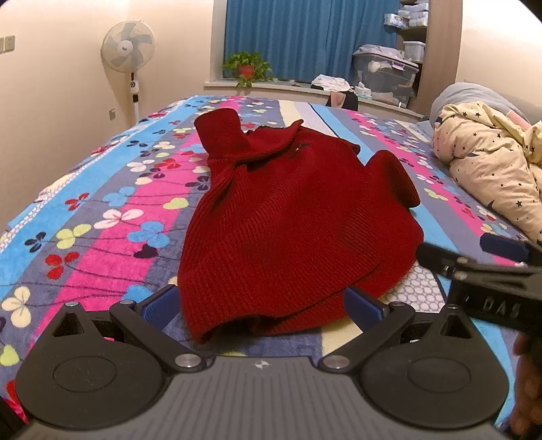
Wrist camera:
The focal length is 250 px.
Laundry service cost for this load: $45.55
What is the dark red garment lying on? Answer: A flowered, striped bedspread
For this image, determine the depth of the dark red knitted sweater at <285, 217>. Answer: Approx. 34.0 cm.
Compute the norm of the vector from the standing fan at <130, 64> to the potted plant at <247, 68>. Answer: Approx. 98.8 cm.
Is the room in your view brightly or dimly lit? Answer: The room is brightly lit.
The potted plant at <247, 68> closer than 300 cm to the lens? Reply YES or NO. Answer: YES.
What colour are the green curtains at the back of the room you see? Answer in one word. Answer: Blue
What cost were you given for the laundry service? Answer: The laundry service cost is $45.55.
